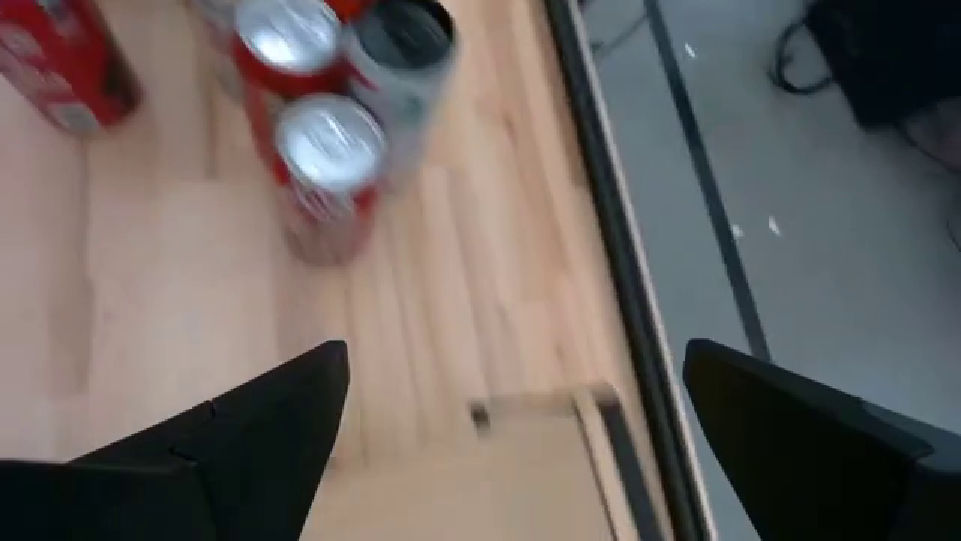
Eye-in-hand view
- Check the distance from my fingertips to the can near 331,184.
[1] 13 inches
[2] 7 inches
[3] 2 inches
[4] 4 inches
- 2
